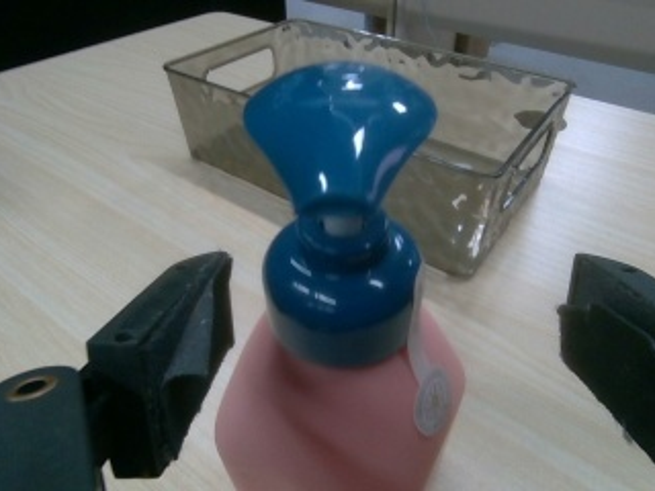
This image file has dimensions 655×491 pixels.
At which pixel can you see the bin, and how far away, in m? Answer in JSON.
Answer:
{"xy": [496, 185], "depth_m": 0.219}

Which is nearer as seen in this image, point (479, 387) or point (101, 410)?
point (101, 410)

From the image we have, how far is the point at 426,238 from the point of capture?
0.870 feet

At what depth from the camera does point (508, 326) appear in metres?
0.240

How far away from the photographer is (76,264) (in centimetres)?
29.4

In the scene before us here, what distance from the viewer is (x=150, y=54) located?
1.910ft

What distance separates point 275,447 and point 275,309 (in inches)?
1.56

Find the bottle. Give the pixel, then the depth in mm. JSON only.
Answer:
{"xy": [332, 408], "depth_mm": 104}

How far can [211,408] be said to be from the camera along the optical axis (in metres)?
0.211

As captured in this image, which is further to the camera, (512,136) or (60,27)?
(60,27)

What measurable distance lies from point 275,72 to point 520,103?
0.227 m

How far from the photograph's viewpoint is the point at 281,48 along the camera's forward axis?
1.375 ft

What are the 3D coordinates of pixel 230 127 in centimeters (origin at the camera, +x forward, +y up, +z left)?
(32.4, 8.4, 6.9)

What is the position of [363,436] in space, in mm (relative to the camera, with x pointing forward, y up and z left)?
(105, -45, -9)

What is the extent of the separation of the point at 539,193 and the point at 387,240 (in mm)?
283

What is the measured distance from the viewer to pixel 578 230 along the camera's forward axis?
11.66 inches

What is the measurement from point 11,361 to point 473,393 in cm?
23.7

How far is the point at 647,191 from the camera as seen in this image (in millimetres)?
327

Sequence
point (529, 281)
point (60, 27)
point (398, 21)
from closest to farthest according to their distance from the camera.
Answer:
point (529, 281), point (60, 27), point (398, 21)
